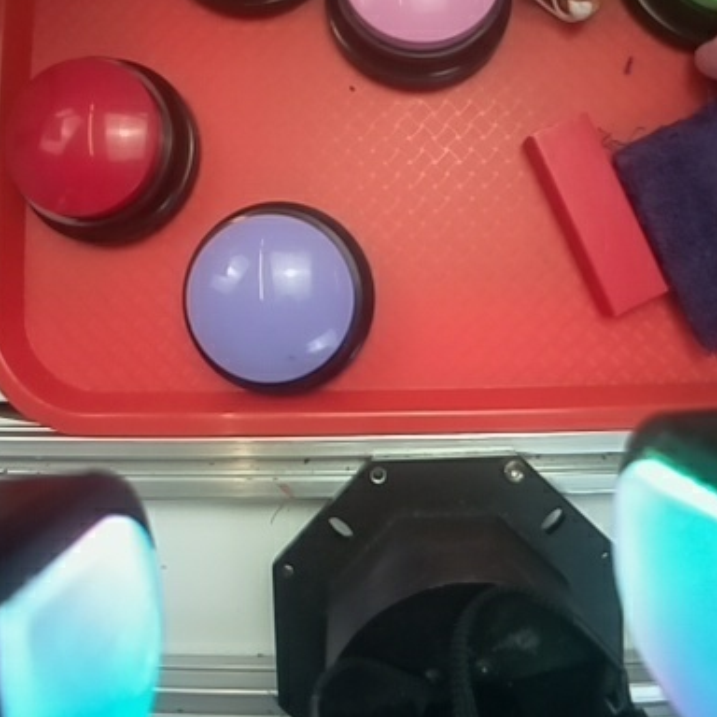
width of the red block?
About 3.2 centimetres.

Estimate the distance between the camera and the red button.
That's 25.5 centimetres.

How long is the red block, measured along its longest visible side?
I'd guess 8.8 centimetres.

